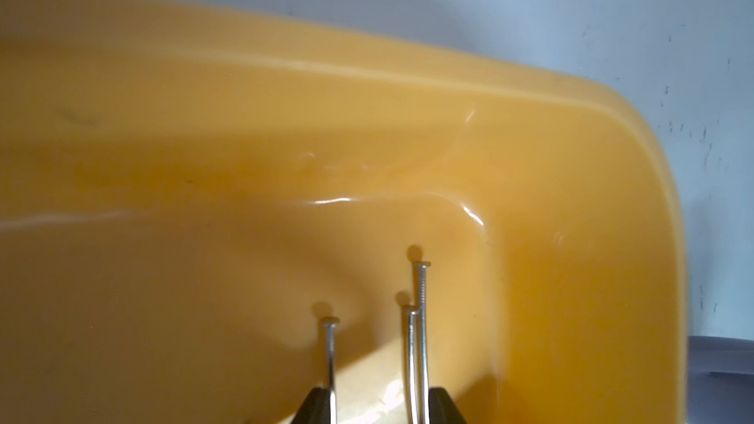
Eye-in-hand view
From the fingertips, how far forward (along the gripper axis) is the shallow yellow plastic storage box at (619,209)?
about 0.7 inches
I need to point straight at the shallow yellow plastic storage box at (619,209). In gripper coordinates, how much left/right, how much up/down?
right by 2.8 inches, up by 2.2 inches
